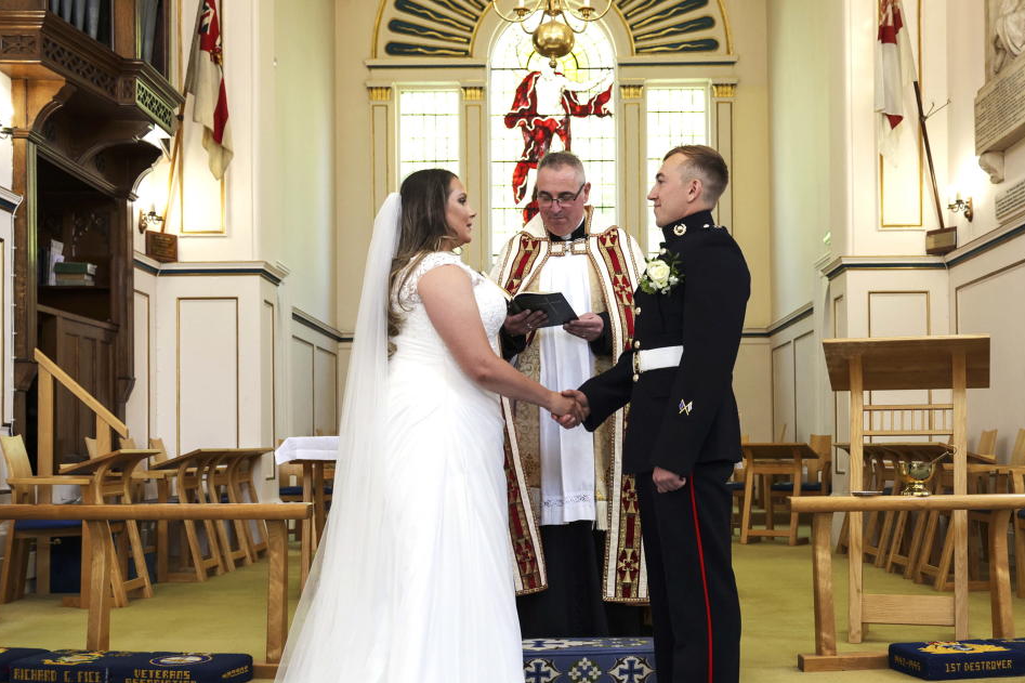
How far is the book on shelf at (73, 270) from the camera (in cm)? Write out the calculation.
Edge pixels: (54, 267), (96, 271)
Physical span ≈ 27.7 cm
Span in the image = √((96 - 54)² + (271 - 267)²) = 42 px
Focal length ≈ 1110 px
Distance from the camera = focal length · physical span / span in the image = 1110 · 27.7 / 42 = 732.1 cm
